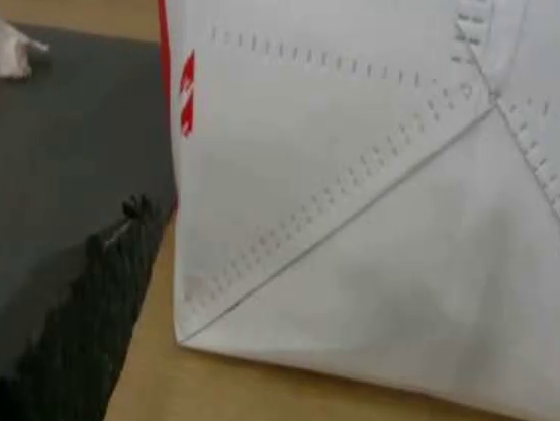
The real-world distance between the point at [474, 51] and the point at [382, 362] is approximately 8.7 cm.
When the point at [40, 300] and the point at [382, 362] are compared by distance to the camera, the closer is the point at [40, 300].
The camera sees the point at [474, 51] at a depth of 14.2 cm.
Of the point at [392, 259] and the point at [152, 353], the one in front from the camera's view is the point at [392, 259].
distance from the point at [392, 259] to the point at [558, 301] is roughly 5.5 cm
The distance between the lens and the point at [318, 239] is 17.3 cm.
Going straight from the point at [152, 353] to the point at [318, 239] covers 8.4 cm.
Looking through the camera, the point at [558, 301] is about 15.3 cm away.
